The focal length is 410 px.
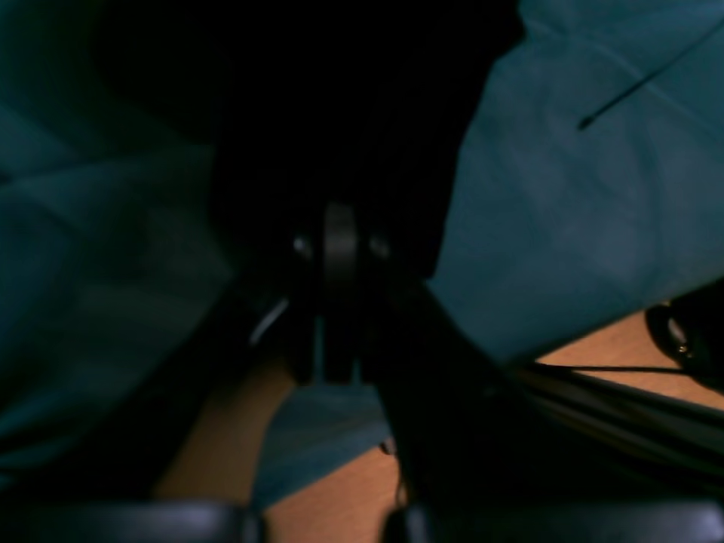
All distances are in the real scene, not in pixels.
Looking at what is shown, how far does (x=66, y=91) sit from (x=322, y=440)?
0.231m

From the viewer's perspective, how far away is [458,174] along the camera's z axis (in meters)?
0.234

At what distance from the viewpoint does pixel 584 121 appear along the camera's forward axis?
25.0 cm

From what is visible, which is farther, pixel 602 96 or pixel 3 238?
pixel 602 96

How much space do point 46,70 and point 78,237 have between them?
90 millimetres

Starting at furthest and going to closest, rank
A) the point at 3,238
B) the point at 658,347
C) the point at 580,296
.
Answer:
1. the point at 658,347
2. the point at 580,296
3. the point at 3,238

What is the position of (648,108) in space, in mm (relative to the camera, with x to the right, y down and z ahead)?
(172, -98, 256)

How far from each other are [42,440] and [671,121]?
1.302ft

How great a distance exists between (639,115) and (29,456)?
1.275 feet

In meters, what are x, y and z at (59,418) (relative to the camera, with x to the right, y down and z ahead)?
(-0.155, 0.075, 0.198)

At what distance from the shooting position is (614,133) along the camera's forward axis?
25.3 centimetres

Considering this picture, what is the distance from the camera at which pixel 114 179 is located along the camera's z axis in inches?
8.17

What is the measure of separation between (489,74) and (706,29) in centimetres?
14.6

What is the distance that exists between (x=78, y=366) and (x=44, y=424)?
34mm

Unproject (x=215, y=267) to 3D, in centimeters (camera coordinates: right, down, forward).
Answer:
(-7.8, -0.2, 21.3)

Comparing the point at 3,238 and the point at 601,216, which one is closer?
the point at 3,238

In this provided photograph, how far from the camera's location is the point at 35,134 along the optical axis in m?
0.202

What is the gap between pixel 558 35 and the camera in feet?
0.812

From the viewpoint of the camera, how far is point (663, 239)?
0.844 feet

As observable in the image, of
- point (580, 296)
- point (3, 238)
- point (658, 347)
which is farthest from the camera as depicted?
point (658, 347)

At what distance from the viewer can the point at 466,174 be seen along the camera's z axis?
236mm

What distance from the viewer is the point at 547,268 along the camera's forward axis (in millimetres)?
244
